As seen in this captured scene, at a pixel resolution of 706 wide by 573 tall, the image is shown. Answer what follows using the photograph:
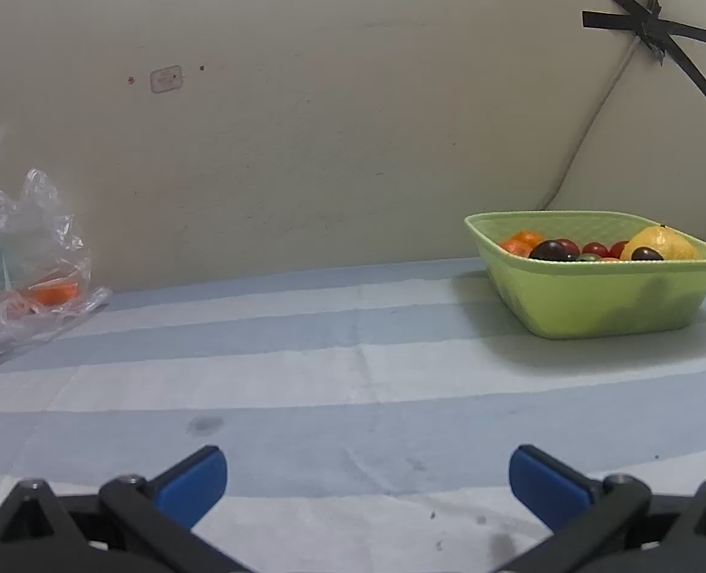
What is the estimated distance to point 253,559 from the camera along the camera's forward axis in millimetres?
137

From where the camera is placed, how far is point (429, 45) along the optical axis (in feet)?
1.22

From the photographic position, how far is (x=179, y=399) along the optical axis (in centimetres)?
23.9

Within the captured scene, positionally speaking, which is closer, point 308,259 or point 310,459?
point 310,459

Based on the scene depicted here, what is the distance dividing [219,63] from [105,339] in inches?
10.60

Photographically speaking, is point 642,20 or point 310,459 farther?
point 642,20

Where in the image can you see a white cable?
(587, 129)

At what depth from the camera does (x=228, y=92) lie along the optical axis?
0.39 metres

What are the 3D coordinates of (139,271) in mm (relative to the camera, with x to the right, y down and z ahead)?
(-232, -21, 451)

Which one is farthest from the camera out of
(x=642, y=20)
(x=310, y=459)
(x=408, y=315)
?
(x=642, y=20)

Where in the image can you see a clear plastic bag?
(0, 269)

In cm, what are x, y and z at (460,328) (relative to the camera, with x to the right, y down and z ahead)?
(6.9, 2.6, 28.2)

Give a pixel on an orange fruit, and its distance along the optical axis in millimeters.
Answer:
(52,294), 381 millimeters

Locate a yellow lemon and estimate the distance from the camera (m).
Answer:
(664, 245), 0.242 m

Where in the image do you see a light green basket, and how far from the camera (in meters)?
(606, 299), 0.232 meters

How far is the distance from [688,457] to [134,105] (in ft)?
1.67

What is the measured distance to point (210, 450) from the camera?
124mm

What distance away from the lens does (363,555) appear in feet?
0.44

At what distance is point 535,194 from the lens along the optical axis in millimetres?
424

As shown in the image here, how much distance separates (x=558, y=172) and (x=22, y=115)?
583 mm

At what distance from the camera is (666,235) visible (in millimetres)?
246

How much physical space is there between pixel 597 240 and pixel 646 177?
5.19 inches
